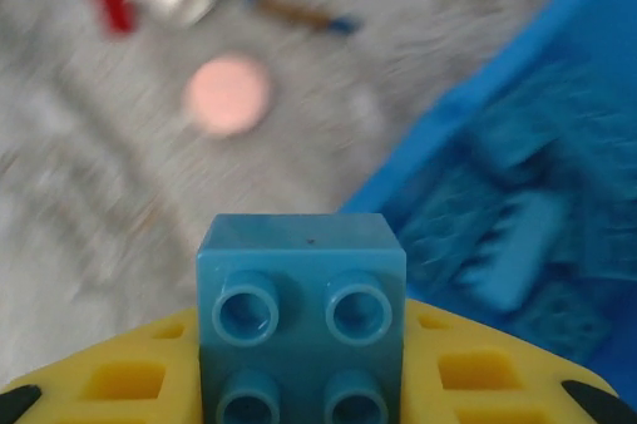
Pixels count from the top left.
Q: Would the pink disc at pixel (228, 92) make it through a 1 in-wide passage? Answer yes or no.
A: no
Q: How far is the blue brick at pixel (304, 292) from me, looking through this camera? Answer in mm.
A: About 71 mm from the camera.
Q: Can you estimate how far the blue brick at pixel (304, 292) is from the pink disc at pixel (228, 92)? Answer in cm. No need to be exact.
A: 23 cm or so.
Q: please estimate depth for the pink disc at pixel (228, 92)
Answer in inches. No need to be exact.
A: 11 in.
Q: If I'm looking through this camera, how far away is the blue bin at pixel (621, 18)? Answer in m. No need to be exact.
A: 0.27 m, roughly.
